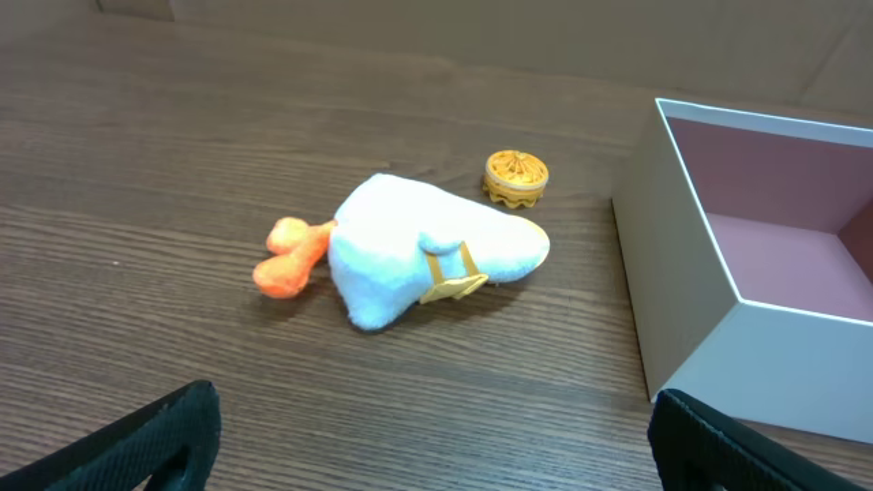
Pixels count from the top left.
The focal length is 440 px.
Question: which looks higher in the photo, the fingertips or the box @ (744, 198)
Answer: the box @ (744, 198)

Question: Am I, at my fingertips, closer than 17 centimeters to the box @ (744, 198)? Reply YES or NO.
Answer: NO

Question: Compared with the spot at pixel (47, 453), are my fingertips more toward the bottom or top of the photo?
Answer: top

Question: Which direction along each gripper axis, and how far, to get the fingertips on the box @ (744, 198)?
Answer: 25.1 centimeters right, 5.1 centimeters down, 27.2 centimeters forward

